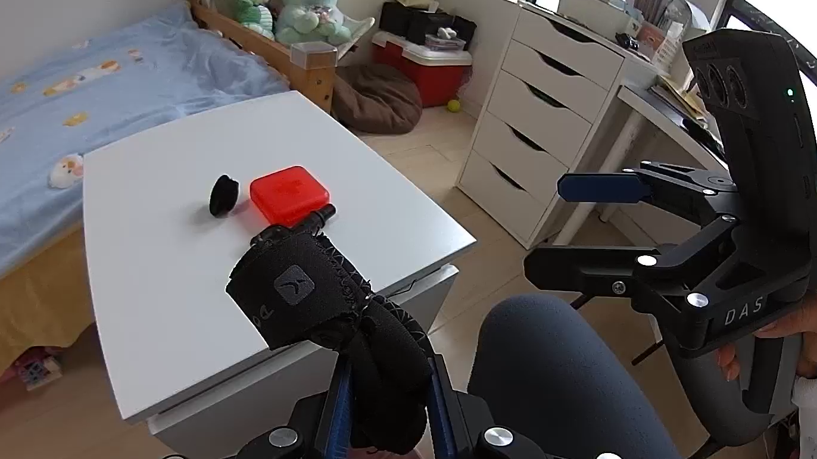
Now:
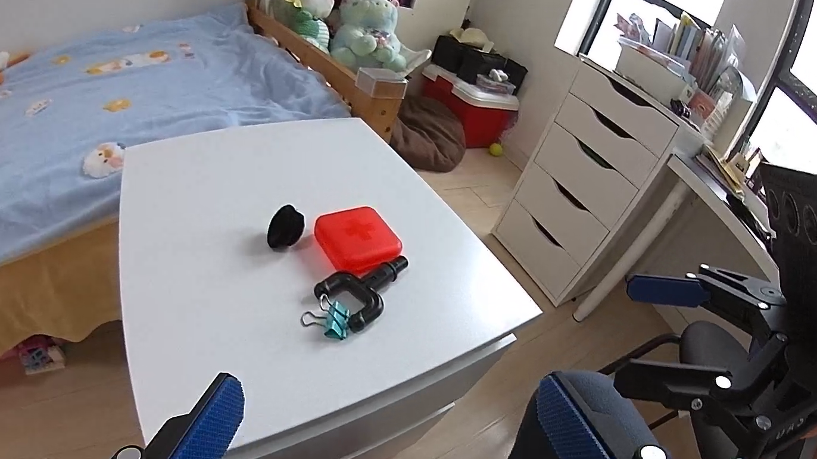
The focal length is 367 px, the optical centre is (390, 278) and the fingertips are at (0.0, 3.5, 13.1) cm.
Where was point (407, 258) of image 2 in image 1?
[334, 205]
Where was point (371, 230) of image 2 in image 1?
[299, 185]
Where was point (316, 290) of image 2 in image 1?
[251, 243]
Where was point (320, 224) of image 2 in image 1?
[253, 187]
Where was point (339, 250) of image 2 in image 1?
[271, 207]
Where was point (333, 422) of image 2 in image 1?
[284, 362]
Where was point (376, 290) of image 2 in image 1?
[306, 236]
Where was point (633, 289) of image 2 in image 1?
[565, 189]
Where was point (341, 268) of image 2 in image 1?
[273, 222]
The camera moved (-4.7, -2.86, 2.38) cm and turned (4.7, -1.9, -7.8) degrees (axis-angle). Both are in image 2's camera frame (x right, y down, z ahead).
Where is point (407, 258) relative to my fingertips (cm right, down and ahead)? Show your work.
Same point in image 1: (334, 205)
Lens distortion: small
Without the rotation = (334, 205) rotated by (-4.7, 1.9, 7.8) degrees = (355, 230)
Parallax in x = 355 - 407 = -52 px
Pixels from centre = 355 - 390 = -35 px
Depth = (focal length * move right - pixels from centre * move ahead) / parallax = (367 * (-4.7) - (-35) * 2.38) / (-52) = (-1724.9 - (-83.3)) / (-52) = -1641.6 / (-52) = 31.6 cm
Right of the camera = (x - centre x) * depth / focal length = (407 - 390) * 31.6 / 367 = 1.5 cm
Down from the camera = (y - centre y) * depth / focal length = (258 - 278) * 31.6 / 367 = -1.7 cm
From the fingertips = (right, down, depth) - fingertips = (1.5, -1.7, 31.6) - (0.0, 3.5, 13.1) = (1.5, -5.2, 18.5) cm
Between the fingers? no
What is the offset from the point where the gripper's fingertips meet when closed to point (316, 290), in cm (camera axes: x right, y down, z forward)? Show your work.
Same point in image 1: (251, 243)
Lens distortion: too large to triangulate
Depth by eye ~ 27.4 cm
Right of the camera = (x - centre x) * depth / focal length = (316 - 390) * 27.4 / 367 = -5.5 cm
Down from the camera = (y - centre y) * depth / focal length = (290 - 278) * 27.4 / 367 = 0.9 cm
From the fingertips = (right, down, depth) - fingertips = (-5.5, 0.9, 27.4) - (0.0, 3.5, 13.1) = (-5.5, -2.6, 14.3) cm
Between the fingers? no
